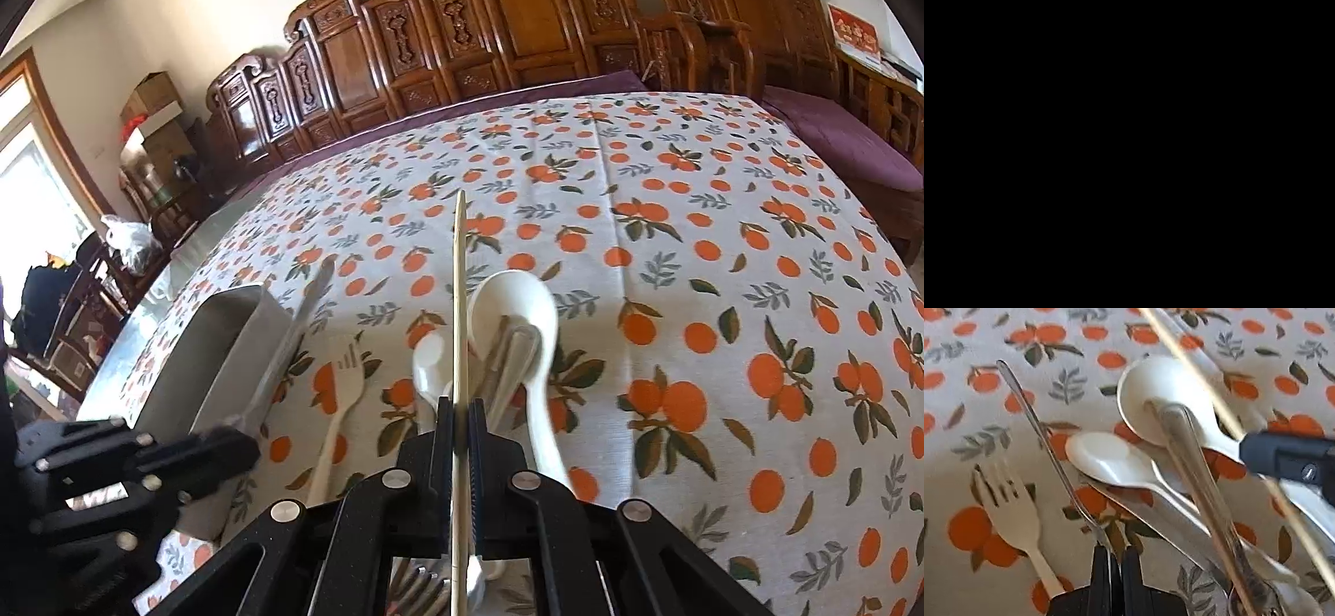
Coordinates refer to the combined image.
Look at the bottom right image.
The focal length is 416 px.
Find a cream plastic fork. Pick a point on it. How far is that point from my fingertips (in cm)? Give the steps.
Where the fingertips would meet: pixel (1116, 563), depth: about 13.1 cm
Cream plastic fork: pixel (1010, 497), depth: about 22.8 cm
Ahead = object depth - fingertip depth = 22.8 - 13.1 = 9.7 cm
Right of the fingertips: about -6.0 cm
Down from the fingertips: about -1.2 cm
Total distance = sqrt(ahead^2 + right^2 + down^2) = sqrt(9.7^2 + (-6.0)^2 + (-1.2)^2) = 11.5 cm
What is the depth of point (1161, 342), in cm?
32.3
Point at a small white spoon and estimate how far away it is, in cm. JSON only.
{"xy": [1111, 459], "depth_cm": 22.6}
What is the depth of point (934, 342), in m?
0.319
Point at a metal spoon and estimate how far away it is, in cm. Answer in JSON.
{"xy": [1043, 436], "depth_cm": 25.6}
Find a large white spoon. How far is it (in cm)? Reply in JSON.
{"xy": [1160, 395], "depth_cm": 26.2}
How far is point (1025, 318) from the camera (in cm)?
33.8
